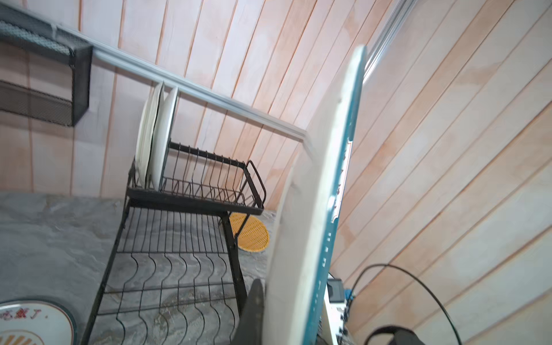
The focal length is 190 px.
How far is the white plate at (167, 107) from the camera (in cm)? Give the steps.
Physical size ≈ 15.0 cm
Opposite edges: (153, 185), (169, 93)
Size in pixels = √((169 − 153)² + (185 − 93)²) = 93 px
Distance = focal length × physical size ÷ size in pixels = 190 × 15.0 ÷ 93 = 30.6 cm
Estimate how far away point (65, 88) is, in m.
0.44
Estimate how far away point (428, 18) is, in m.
0.61
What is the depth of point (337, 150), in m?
0.06
